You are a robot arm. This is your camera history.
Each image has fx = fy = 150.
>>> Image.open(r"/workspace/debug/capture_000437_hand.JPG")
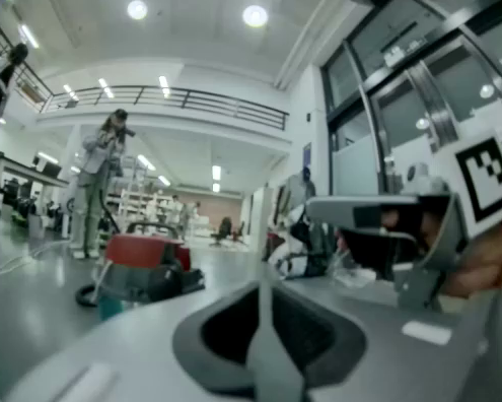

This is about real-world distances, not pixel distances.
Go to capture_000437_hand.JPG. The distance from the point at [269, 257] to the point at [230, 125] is 2.72 metres.
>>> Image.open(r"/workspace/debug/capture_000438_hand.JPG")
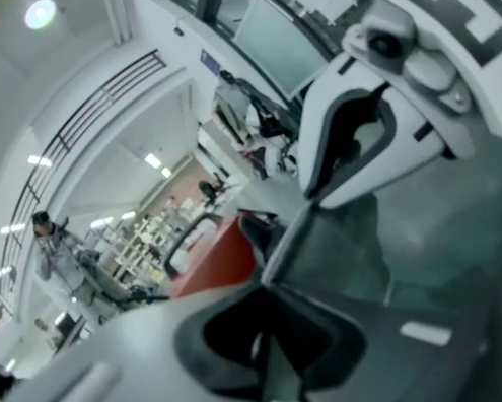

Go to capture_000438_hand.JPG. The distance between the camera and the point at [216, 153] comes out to 3.43 metres.
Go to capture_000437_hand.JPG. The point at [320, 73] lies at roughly 2.69 metres from the camera.
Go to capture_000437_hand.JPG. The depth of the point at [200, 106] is 3.32 metres.
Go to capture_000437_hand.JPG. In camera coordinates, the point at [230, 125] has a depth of 3.09 metres.
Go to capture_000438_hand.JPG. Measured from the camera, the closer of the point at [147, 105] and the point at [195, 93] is the point at [147, 105].
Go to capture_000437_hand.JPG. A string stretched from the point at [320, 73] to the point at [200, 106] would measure 2.89 metres.
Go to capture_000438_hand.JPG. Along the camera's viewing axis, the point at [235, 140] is 2.36 metres out.
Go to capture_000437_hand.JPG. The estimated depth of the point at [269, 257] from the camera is 2.17 metres.
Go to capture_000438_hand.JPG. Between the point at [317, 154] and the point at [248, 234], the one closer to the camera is the point at [317, 154].
